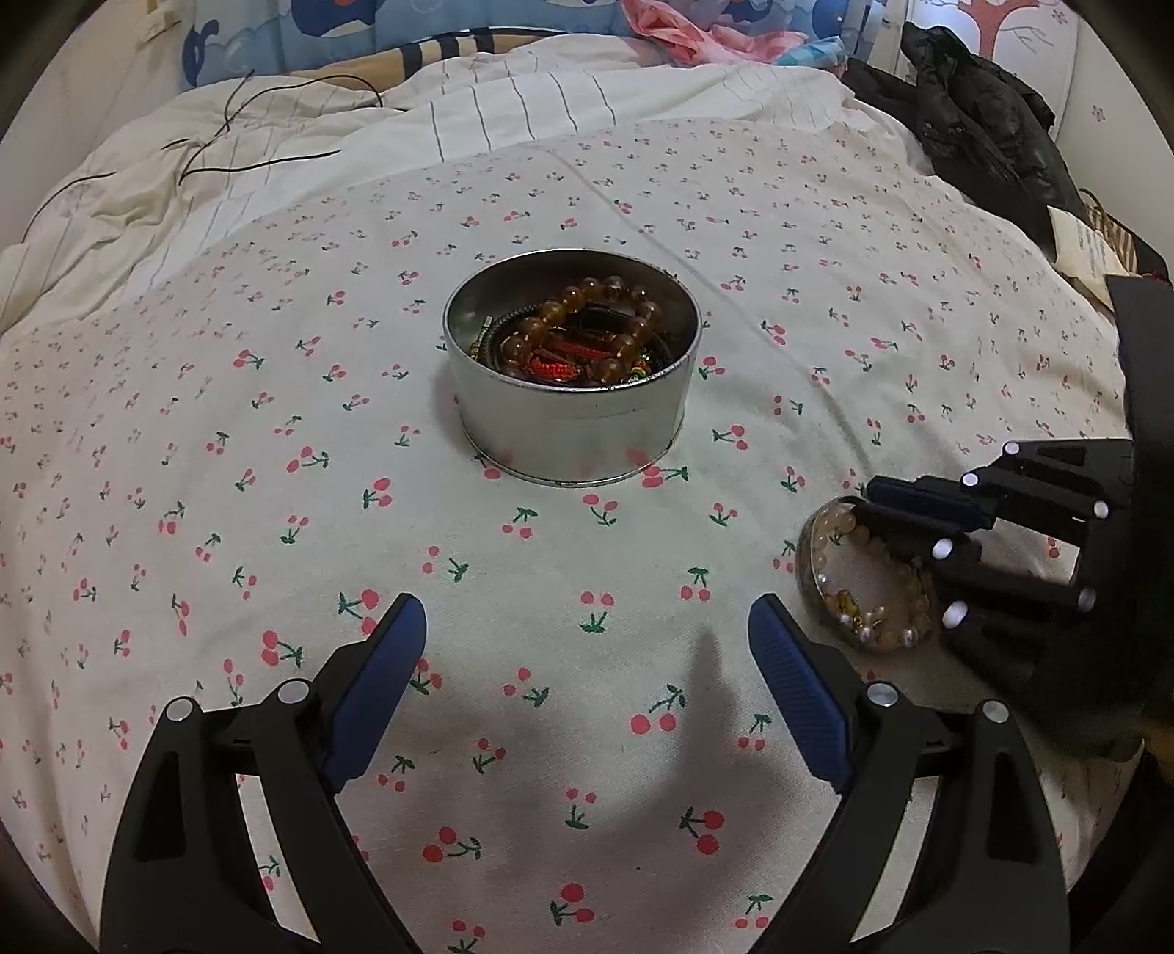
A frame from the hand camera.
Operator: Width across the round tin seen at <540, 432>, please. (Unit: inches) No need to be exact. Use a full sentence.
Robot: The round tin seen at <540, 432> measures 3 in across.
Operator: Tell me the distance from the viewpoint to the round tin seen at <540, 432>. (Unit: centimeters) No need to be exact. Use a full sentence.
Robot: From the lens, the round tin seen at <540, 432> is about 15 cm away.
